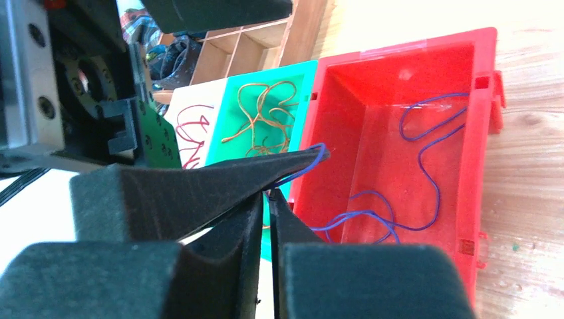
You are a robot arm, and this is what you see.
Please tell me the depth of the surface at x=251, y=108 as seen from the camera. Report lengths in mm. 307
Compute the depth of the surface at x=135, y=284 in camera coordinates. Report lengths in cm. 3.1
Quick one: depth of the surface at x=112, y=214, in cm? 6.0
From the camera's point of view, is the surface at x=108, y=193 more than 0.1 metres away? no
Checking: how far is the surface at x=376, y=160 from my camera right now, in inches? 10.3
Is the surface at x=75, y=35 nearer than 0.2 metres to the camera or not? yes
